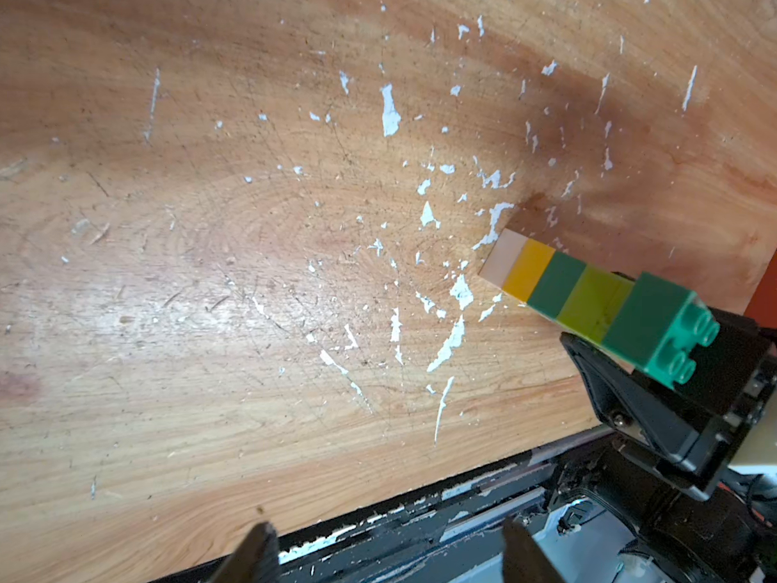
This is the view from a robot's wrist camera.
> remaining TCP advance to the giraffe at (594, 303)?
About 4.9 inches, forward only.
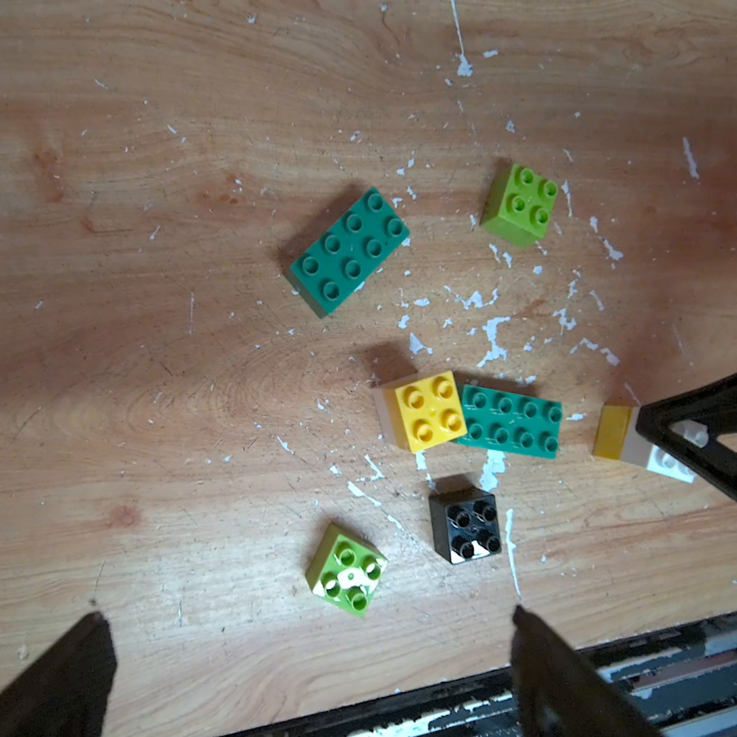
> remaining TCP advance to the black brick at (464, 526)?
About 4.8 inches, forward only.
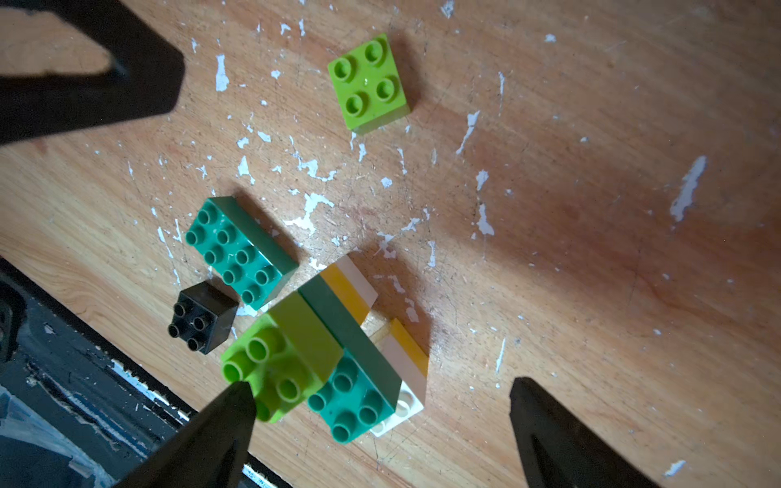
> remaining TCP advance to the partly built giraffe at (351, 351)?
About 0.8 inches, forward only.
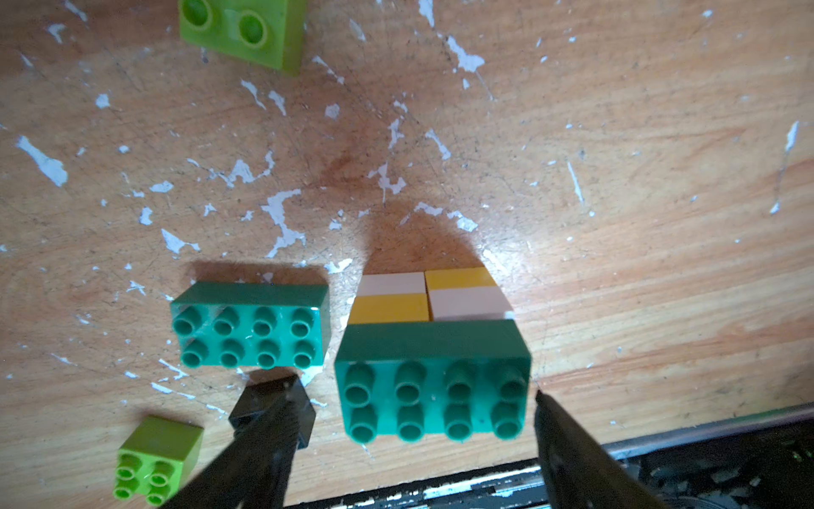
> remaining TCP advance to the lime brick at (154, 458)?
About 1.1 inches, forward only.
